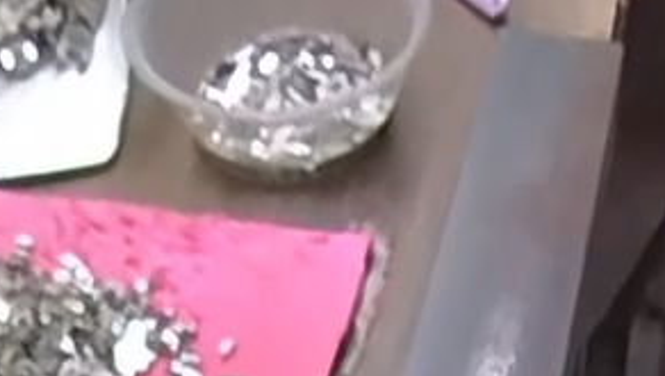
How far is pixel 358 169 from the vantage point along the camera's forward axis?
51.5 cm

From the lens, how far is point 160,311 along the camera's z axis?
17.83 inches

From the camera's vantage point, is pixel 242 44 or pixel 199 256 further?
pixel 242 44

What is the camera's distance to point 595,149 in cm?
48.4

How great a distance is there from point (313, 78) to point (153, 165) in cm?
6.8

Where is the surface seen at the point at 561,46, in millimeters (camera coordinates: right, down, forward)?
(89, -55, 537)

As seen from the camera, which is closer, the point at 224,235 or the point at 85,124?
the point at 224,235

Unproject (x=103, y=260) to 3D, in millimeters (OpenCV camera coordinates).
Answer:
(-77, 24, 475)

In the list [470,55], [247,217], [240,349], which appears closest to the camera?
[240,349]

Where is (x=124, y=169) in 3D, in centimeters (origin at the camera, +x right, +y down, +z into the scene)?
(-7.6, -0.7, 51.5)

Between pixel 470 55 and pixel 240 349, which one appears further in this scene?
pixel 470 55

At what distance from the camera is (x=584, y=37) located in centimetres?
54.2

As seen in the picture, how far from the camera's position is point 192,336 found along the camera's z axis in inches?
17.58

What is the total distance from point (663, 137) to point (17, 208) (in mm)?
1114

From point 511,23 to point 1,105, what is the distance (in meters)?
0.201

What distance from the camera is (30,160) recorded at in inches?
20.45

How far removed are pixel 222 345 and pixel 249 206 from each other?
7.6 centimetres

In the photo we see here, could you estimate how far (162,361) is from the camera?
17.33 inches

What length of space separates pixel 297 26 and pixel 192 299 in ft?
0.422

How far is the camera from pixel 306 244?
472mm

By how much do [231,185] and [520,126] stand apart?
0.354 feet

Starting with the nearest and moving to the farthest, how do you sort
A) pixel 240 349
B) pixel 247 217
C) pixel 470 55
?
pixel 240 349
pixel 247 217
pixel 470 55

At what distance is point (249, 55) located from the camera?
1.756ft
